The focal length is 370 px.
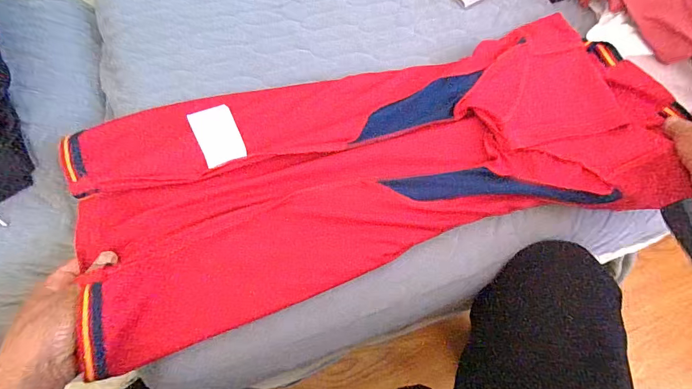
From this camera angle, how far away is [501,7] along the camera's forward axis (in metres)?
0.509

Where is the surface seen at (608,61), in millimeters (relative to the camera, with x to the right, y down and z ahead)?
(337, -171, 452)

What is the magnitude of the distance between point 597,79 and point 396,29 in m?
0.261

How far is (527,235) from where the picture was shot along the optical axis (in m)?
0.405

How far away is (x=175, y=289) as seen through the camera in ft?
1.156

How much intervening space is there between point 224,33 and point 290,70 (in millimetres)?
91

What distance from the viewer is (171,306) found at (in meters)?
0.348

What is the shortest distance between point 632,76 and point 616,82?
0.078ft

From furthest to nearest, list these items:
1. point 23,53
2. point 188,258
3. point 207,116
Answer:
point 23,53, point 207,116, point 188,258

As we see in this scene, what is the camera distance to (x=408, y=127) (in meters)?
0.416

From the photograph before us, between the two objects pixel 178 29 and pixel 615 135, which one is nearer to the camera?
pixel 615 135

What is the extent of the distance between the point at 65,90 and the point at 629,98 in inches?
26.11

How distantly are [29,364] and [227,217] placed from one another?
179 mm

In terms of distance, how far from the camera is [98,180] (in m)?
0.367

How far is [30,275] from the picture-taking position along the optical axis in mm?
414

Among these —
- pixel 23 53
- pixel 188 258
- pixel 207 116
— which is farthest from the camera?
pixel 23 53

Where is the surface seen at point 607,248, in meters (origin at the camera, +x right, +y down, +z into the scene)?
(0.406, 0.083, 0.554)

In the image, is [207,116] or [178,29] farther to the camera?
[178,29]

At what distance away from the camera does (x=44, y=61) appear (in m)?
0.463

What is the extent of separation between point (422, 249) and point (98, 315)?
291mm

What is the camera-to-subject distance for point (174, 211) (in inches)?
14.60

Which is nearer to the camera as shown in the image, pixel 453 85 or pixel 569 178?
pixel 569 178

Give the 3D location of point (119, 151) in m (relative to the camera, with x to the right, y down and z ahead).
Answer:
(-0.217, -0.042, 0.375)
